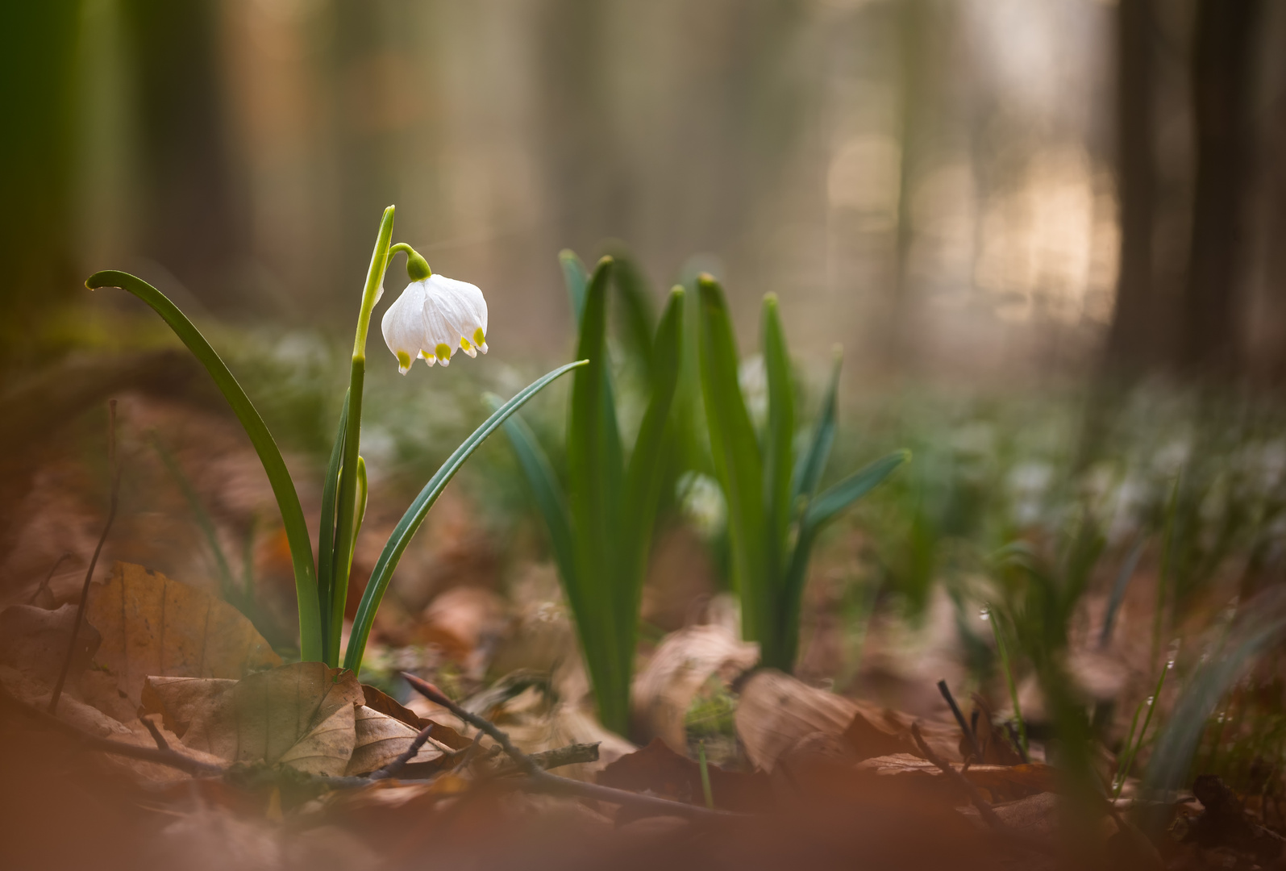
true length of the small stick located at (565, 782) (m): 0.064
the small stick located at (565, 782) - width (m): 0.003
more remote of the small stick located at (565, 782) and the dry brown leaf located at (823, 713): dry brown leaf
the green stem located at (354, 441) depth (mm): 164
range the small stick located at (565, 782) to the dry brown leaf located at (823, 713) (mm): 71
